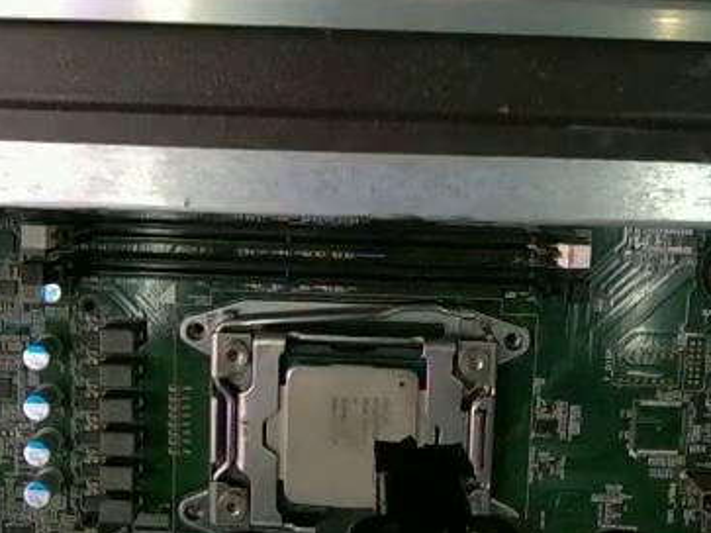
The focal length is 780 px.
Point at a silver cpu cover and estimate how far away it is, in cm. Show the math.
Location: (318, 383)
Edges: (212, 425), (492, 425)
Size in the image = 492 - 212 = 280 px
Physical size ≈ 8.2 cm
Depth = focal length * physical size / size in the image = 780 * 8.2 / 280 = 22.8 cm
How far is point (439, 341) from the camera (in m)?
0.223
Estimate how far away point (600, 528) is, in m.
0.234
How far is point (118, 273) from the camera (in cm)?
22.7
